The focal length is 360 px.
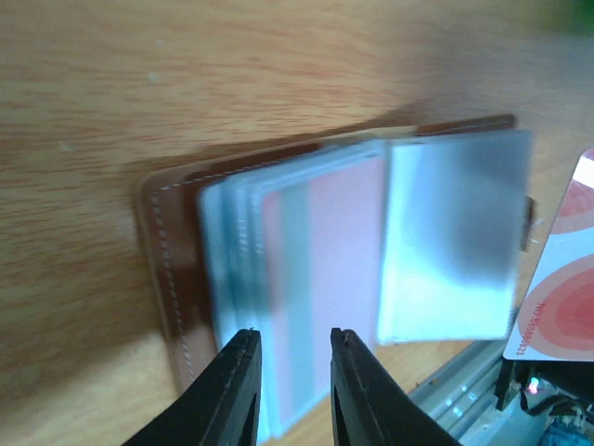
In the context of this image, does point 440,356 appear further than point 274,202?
Yes

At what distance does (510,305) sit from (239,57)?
0.14 metres

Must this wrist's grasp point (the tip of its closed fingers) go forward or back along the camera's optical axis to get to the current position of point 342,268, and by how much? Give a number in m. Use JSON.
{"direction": "forward", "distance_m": 0.028}

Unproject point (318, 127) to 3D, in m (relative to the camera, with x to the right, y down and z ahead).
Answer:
(0.008, -0.030, 0.117)

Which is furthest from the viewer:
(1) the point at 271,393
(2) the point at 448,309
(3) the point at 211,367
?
(2) the point at 448,309

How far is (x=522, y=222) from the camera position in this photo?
142 millimetres

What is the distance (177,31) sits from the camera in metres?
0.08

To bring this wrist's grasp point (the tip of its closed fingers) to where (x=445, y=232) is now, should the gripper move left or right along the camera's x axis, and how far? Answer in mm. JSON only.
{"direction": "right", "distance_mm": 60}

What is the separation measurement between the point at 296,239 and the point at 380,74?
0.07 m

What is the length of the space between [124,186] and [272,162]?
4.0cm

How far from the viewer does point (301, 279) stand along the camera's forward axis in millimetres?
111

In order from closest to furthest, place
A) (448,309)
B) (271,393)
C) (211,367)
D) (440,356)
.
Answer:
1. (211,367)
2. (271,393)
3. (448,309)
4. (440,356)

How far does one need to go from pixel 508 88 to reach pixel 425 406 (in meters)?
0.22

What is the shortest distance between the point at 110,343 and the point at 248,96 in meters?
0.07

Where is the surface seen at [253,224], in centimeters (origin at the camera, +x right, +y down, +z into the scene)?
(-1.0, 0.1, 9.4)

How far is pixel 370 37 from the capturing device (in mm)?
121

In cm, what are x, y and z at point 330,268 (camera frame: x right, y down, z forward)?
(1.2, 1.6, 11.9)

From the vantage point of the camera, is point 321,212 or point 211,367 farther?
point 321,212

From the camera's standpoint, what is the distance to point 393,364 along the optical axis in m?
0.20

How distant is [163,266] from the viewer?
96 mm

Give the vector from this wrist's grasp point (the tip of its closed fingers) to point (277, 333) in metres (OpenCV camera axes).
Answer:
(-0.006, 0.001, 0.016)

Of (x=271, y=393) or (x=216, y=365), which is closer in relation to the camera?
(x=216, y=365)

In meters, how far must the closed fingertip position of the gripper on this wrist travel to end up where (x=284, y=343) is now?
0.02

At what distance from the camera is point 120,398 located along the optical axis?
0.10 m

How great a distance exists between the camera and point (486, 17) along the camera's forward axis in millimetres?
163

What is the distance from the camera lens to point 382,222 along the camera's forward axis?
134 mm

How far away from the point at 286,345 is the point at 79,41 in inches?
3.76
